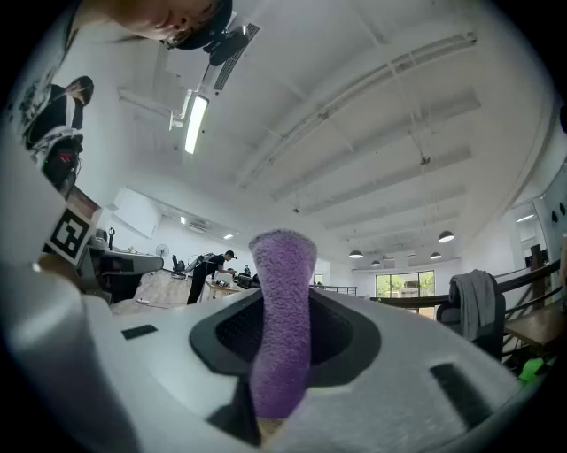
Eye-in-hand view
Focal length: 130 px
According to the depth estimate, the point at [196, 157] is 2.84 metres from the camera.
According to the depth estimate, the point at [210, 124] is 2.01 metres from the camera.
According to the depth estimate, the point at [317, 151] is 2.58 metres from the camera.
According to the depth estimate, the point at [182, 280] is 4.79 metres from the camera.
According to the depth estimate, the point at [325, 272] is 5.84 metres from the camera.
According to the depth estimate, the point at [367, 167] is 2.73 metres from the camera.
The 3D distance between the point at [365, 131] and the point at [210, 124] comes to 2.90 metres.
